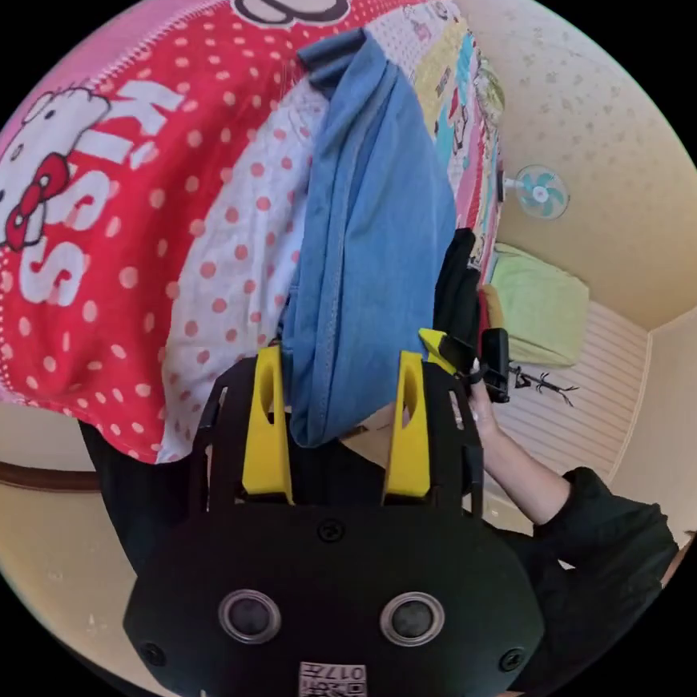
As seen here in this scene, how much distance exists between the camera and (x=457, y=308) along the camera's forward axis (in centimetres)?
44.4

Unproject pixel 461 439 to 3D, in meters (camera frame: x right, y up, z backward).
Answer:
(0.042, -0.033, -0.073)

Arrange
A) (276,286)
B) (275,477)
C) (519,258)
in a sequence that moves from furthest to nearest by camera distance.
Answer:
(519,258) → (276,286) → (275,477)

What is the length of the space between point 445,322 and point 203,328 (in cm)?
42.5

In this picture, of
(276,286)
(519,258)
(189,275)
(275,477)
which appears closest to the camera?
(275,477)

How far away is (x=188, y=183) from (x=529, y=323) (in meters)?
2.377

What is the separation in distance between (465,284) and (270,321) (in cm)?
45.3

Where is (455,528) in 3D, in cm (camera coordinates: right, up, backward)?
(2.8, -4.7, -4.4)

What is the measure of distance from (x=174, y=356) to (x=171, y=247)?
56 millimetres

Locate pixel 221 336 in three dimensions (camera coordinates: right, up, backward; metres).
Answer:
(-0.073, 0.008, -0.118)

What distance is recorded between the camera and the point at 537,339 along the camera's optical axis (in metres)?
1.650

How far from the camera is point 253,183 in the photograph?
9.8cm

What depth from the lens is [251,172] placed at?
95 millimetres

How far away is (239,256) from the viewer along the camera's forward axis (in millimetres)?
110

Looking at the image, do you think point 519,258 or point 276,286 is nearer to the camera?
point 276,286

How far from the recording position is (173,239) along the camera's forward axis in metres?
0.078

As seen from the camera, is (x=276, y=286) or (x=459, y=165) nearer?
(x=276, y=286)

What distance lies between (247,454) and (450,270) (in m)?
0.447

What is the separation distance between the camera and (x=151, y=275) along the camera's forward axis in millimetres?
76

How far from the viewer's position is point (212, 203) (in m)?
0.086

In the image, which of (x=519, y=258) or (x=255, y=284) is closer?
(x=255, y=284)

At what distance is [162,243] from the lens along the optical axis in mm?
74

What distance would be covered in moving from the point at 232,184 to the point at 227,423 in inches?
4.54
